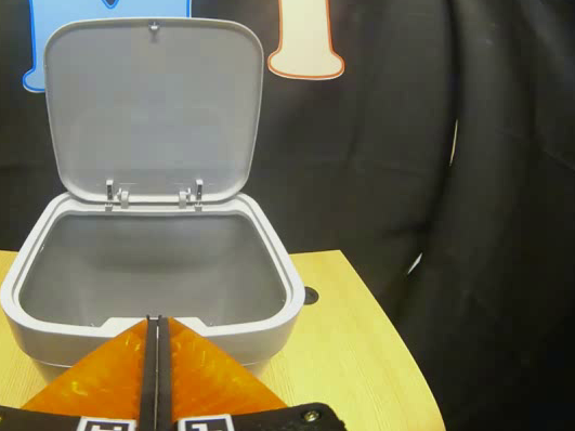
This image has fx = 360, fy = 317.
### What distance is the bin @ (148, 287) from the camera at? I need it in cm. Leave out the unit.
37.3

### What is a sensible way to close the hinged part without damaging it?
Push it down gently

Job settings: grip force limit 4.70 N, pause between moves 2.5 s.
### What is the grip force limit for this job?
4.70 N

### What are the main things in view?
Open bin, wooden table, orange gripper fingers, dark curtain, parts of large letters

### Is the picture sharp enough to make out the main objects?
Yes, the main objects are clear, though the image is slightly soft.

